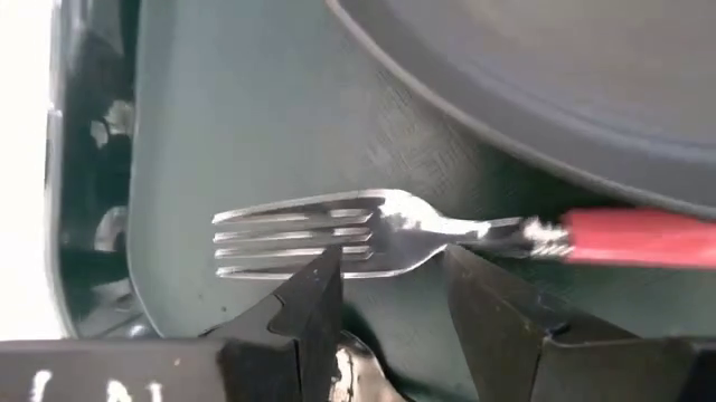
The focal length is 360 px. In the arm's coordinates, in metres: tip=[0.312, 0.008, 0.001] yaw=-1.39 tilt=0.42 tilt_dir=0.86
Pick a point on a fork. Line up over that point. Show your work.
Fork: pixel (392, 230)
Spot straight below the gripper: (398, 263)
Offset right in the image ≈ -0.002 m
Offset up in the image ≈ 0.011 m
Image right, in the arm's axes = (cos(yaw), sin(yaw)) = (cos(-1.39), sin(-1.39)) = (0.180, -0.984)
Image up, in the arm's axes = (-sin(yaw), cos(yaw)) = (0.984, 0.180)
Move = offset right * image right + offset up * image up = -0.002 * (0.180, -0.984) + 0.011 * (0.984, 0.180) = (0.010, 0.004) m
New position = tip + move = (0.312, 0.008) + (0.010, 0.004) = (0.322, 0.012) m
Distance to move = sqrt(0.010^2 + 0.004^2) = 0.011 m
Lined up already (within 0.02 m)? 0.011 < 0.02, so yes
